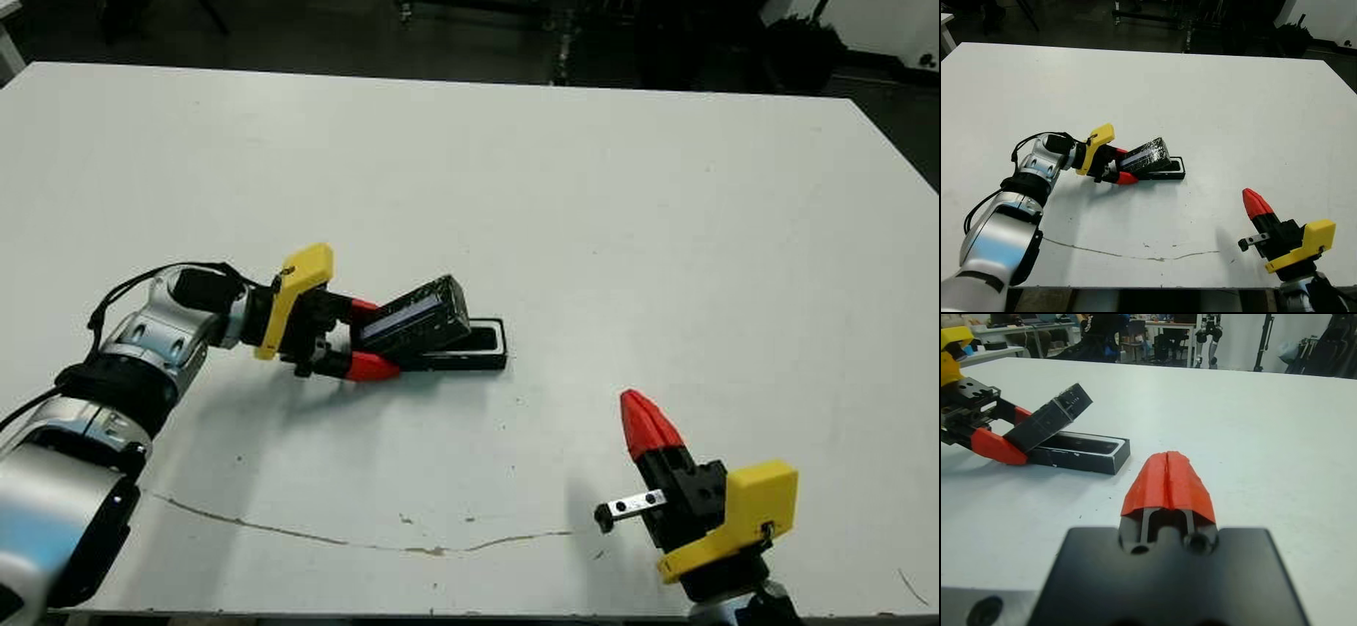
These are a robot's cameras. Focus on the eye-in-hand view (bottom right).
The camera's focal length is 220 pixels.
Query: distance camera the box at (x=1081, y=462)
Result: 22.9 cm.
